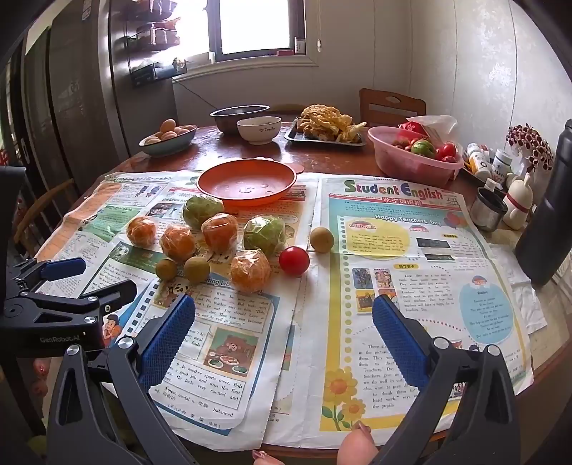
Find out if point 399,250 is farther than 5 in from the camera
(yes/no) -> yes
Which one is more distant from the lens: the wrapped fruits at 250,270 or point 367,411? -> wrapped fruits at 250,270
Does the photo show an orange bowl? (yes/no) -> yes
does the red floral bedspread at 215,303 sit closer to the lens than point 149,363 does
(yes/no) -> red floral bedspread not found
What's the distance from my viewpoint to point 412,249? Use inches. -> 9.2
